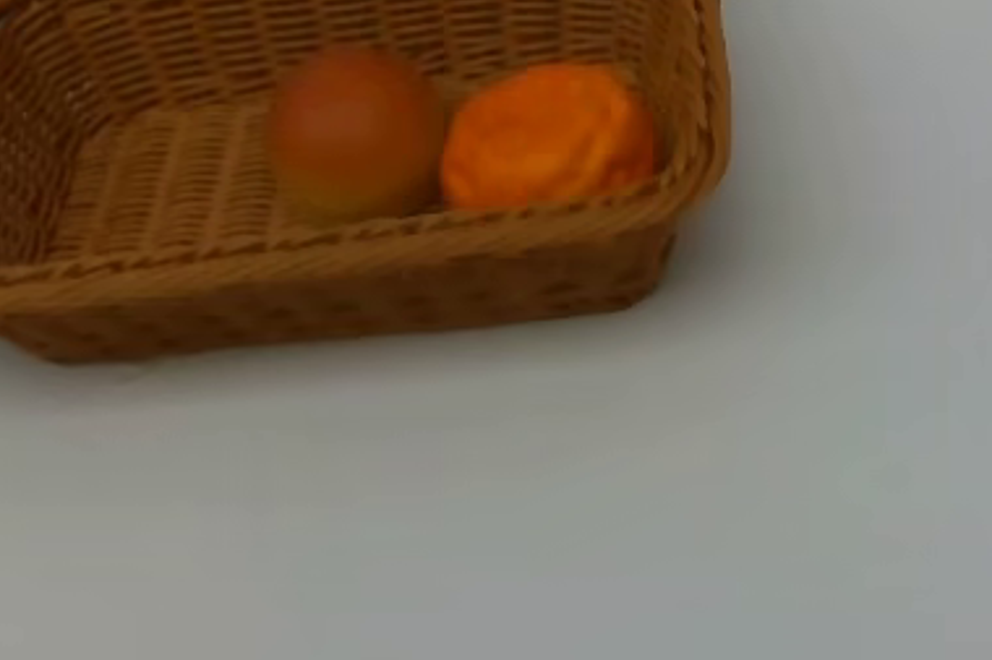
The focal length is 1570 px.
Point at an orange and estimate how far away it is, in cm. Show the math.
Location: (552, 134)
Edge pixels: (446, 144), (654, 127)
Span in pixels = sqrt((654 - 446)^2 + (144 - 127)^2) = 209 px
Real span: about 7.0 cm
Depth = focal length * real span / span in pixels = 1570 * 7.0 / 209 = 52.6 cm
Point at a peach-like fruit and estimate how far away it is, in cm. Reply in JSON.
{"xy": [351, 131], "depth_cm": 55.2}
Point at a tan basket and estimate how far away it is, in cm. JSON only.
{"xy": [296, 288], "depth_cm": 51.3}
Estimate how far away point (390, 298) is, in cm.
52.5
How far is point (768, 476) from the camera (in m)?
0.485
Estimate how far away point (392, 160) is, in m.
0.555
